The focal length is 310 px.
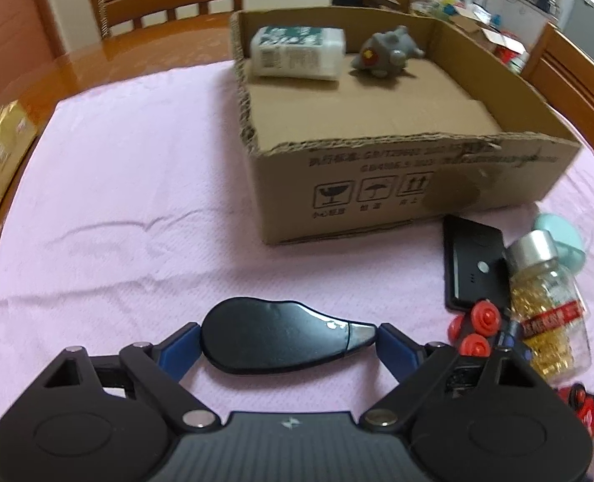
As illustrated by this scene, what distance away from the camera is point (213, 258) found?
0.585ft

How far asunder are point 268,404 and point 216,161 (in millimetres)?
169

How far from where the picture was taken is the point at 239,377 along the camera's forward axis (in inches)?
5.67

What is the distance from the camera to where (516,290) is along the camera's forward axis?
6.19 inches

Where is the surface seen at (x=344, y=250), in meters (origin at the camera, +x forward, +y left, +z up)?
(0.185, -0.029, -0.006)

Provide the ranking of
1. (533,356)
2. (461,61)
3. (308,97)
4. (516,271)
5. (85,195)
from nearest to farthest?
1. (533,356)
2. (516,271)
3. (85,195)
4. (308,97)
5. (461,61)

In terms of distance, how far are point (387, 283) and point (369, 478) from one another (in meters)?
0.14

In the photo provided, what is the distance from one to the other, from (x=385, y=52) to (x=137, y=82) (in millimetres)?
270

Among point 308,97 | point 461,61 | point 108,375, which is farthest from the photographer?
point 461,61

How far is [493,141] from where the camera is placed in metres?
0.14

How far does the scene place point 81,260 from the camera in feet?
0.56

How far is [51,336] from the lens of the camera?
144 millimetres

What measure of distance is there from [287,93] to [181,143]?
0.10 m

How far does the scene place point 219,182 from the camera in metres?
0.21

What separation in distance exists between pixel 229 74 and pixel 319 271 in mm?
242

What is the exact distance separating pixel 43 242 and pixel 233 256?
0.16 m

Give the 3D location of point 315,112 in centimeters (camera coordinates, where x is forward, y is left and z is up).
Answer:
(23.5, -1.6, 10.4)

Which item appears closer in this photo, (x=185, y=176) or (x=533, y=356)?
(x=533, y=356)

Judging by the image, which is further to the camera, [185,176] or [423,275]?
[185,176]

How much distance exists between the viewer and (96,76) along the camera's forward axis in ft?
1.03

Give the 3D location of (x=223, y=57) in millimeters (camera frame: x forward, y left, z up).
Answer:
(320, 87, 224)

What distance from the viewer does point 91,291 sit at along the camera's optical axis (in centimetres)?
16.2
